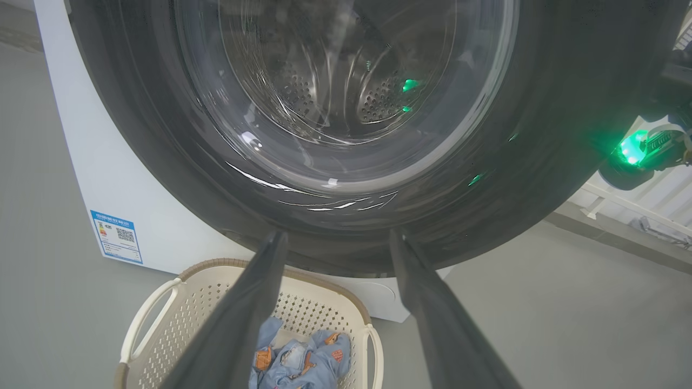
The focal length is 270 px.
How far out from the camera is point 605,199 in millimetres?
1393

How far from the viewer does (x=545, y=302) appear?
33.52 inches

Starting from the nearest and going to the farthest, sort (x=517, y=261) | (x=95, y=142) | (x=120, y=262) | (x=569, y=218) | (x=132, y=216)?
1. (x=95, y=142)
2. (x=132, y=216)
3. (x=120, y=262)
4. (x=517, y=261)
5. (x=569, y=218)

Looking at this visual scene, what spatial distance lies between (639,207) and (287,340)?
6.634ft

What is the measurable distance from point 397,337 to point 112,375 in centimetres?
49.5

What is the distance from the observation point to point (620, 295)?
1051 mm

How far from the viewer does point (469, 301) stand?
2.396 feet

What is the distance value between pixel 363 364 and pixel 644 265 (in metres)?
1.911

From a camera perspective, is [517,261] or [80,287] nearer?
[80,287]

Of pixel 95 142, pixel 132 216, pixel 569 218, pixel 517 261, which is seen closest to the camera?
pixel 95 142

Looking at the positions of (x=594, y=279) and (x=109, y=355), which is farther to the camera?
(x=594, y=279)

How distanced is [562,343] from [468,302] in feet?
0.988

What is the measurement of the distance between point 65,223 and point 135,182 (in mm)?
314

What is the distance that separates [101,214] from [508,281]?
105.7 cm

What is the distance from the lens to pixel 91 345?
38.0 centimetres

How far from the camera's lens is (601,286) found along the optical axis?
1.056 meters

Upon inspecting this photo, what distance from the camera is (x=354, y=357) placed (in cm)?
40.8

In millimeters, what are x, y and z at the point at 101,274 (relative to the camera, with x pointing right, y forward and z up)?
(-443, 459, -117)

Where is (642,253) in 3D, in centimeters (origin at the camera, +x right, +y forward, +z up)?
(166.9, 142.2, -24.4)

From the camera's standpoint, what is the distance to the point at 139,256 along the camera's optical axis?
455mm

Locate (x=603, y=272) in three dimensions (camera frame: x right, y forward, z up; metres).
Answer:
(1.161, 1.160, -0.284)

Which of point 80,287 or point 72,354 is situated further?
point 80,287

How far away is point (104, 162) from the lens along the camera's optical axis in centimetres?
34.2
